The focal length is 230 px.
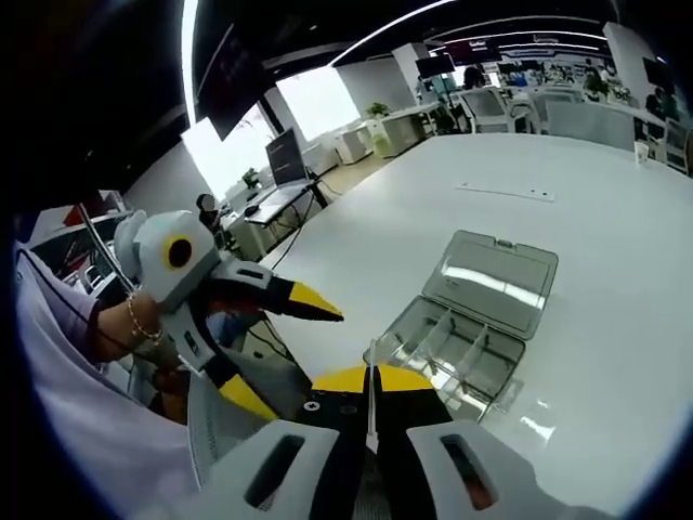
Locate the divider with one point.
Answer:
[371,363]

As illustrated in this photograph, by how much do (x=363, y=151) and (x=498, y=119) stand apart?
347.1 centimetres

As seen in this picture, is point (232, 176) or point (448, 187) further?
point (232, 176)

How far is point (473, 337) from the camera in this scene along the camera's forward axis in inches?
10.22

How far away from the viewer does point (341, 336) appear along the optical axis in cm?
36.9

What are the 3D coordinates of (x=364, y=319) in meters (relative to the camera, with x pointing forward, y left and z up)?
(0.378, 0.000, -0.094)

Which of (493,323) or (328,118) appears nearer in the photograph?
(493,323)

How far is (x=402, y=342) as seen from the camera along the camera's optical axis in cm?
30.3

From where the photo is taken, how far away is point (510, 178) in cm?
51.5

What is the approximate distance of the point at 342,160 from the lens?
15.688 feet

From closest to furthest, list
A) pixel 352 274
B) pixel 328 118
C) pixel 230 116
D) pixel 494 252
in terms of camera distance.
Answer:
1. pixel 494 252
2. pixel 352 274
3. pixel 230 116
4. pixel 328 118

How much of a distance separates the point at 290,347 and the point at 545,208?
60.3 cm

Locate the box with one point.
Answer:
(460, 352)

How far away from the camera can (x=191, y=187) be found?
3.23 m

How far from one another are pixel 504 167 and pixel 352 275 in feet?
1.89

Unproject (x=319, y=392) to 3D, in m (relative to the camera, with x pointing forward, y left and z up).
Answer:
(0.076, 0.017, -0.049)

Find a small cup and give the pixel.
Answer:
[641, 152]

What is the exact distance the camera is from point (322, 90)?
4.08 m

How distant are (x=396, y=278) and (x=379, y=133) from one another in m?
4.10

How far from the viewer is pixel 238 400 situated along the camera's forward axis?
114 millimetres
